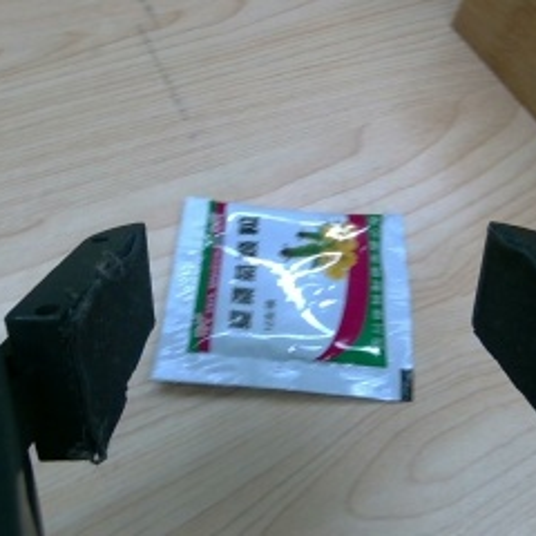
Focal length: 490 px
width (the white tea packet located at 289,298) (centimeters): 8.0
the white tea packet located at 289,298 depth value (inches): 6.3
